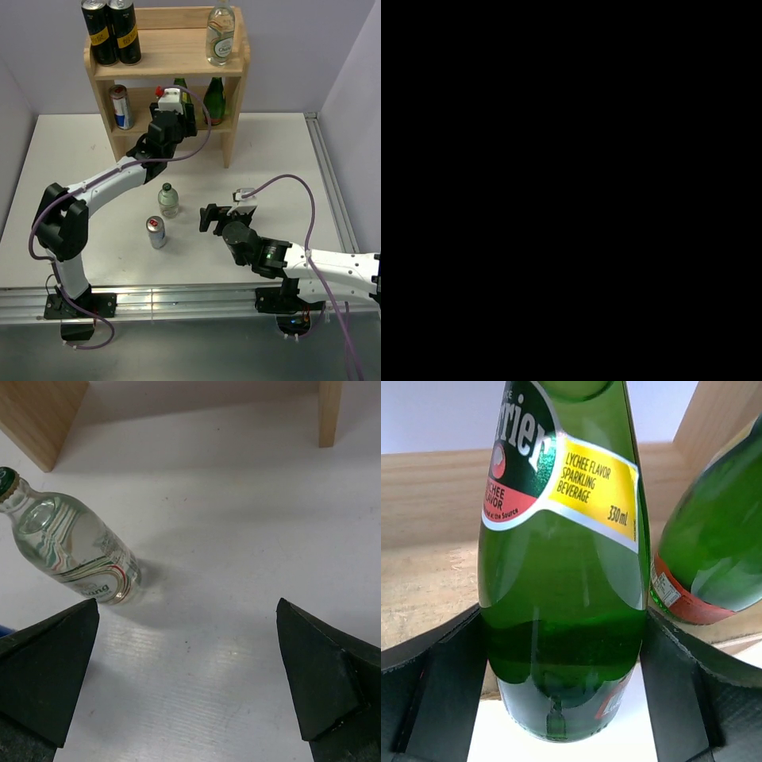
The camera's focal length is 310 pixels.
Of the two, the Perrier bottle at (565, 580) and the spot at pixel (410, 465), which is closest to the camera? The Perrier bottle at (565, 580).
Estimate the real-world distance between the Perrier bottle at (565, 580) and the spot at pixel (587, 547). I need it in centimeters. 1.2 cm.
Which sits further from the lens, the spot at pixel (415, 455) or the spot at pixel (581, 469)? The spot at pixel (415, 455).
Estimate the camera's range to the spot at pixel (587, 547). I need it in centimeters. 9.3 cm.
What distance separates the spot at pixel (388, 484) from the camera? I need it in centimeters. 23.6 cm.
